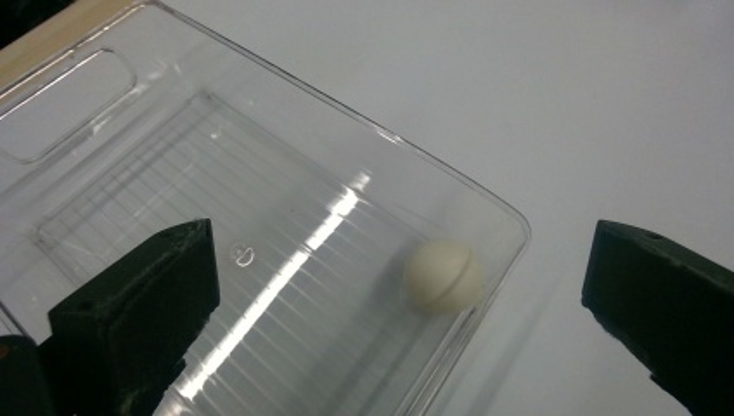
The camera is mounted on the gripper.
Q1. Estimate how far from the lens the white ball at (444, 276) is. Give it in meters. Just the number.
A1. 0.181

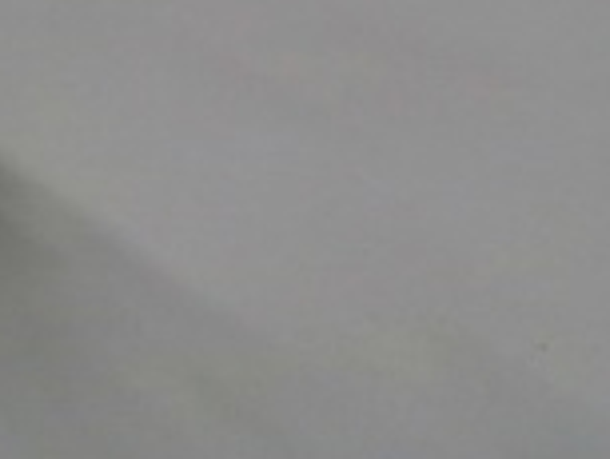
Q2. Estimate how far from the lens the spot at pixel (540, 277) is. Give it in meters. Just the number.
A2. 0.230

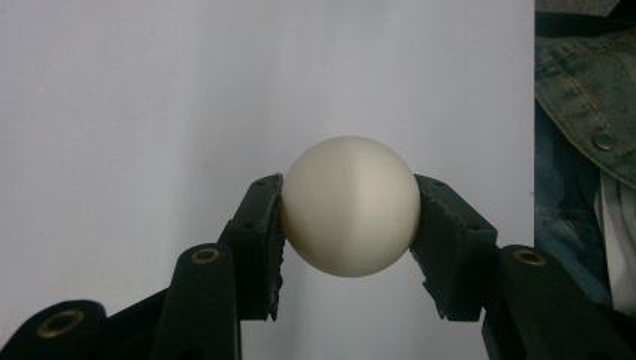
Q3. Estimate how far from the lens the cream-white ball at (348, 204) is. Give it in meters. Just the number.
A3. 0.074

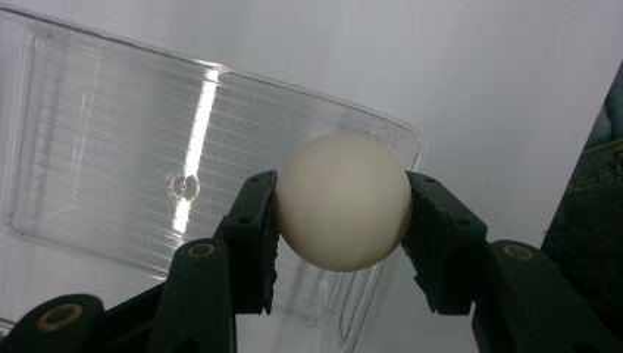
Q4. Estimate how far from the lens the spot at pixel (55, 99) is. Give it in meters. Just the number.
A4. 0.226

